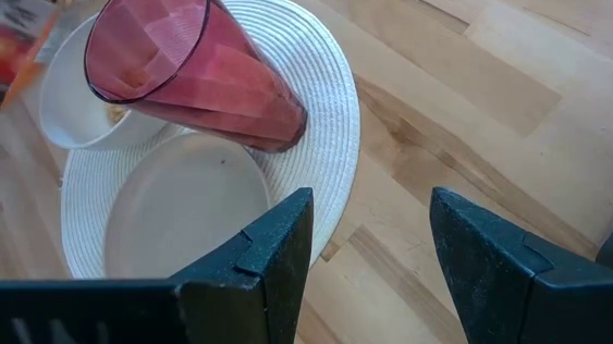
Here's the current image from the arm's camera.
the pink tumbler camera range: 22.4 centimeters
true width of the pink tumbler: 7.8 centimeters
